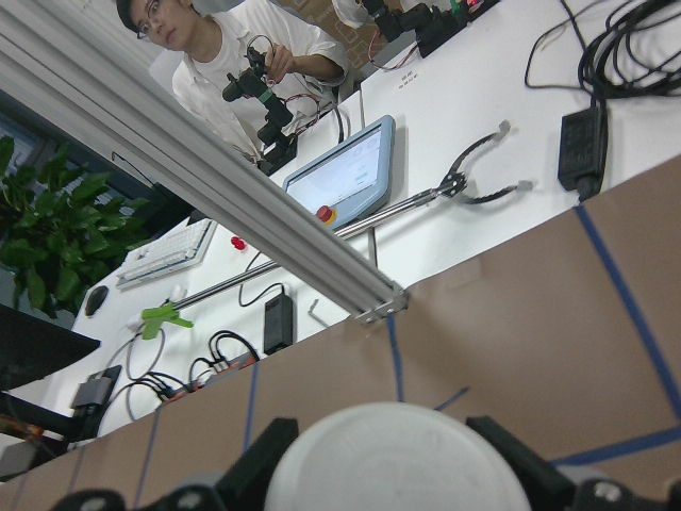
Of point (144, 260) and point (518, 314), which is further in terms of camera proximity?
point (144, 260)

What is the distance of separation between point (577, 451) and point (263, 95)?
96.7 cm

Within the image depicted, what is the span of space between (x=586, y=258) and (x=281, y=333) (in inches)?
19.39

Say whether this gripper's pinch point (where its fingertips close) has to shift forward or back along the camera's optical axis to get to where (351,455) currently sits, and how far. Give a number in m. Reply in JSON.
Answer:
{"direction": "back", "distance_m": 0.041}

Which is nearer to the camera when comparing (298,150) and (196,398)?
(196,398)

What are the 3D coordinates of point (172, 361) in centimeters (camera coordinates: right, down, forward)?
(-36.2, 22.5, 105.4)

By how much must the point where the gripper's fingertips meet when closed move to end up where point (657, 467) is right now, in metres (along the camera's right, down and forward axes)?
(0.219, 0.098, 0.200)

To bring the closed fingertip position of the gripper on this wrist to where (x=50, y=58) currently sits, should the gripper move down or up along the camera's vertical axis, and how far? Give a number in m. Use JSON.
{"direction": "up", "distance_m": 0.199}

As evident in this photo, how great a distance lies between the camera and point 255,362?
0.739 metres

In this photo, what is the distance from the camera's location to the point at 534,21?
33.27 inches

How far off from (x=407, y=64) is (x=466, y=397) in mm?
792

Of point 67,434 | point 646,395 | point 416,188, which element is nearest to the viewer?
point 646,395

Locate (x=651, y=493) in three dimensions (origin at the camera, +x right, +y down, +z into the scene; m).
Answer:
(0.223, 0.172, 0.355)

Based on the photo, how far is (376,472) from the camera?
114mm

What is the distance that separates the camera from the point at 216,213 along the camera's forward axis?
46.8cm

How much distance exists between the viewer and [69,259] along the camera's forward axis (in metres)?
2.671

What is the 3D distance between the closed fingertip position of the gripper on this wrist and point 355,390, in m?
0.438

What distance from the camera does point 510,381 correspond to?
18.43 inches

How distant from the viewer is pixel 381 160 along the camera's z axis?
87.5cm

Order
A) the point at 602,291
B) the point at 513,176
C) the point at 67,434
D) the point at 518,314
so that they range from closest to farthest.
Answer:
the point at 602,291
the point at 518,314
the point at 513,176
the point at 67,434

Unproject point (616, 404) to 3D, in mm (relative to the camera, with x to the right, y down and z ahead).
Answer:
(222, 120, 400)

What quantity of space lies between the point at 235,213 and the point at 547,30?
64.5cm

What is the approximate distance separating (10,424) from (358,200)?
106.8 centimetres

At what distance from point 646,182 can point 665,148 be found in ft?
0.425

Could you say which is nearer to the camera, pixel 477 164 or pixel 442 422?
pixel 442 422

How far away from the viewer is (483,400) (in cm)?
47.5

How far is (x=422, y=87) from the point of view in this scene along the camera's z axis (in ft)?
3.188
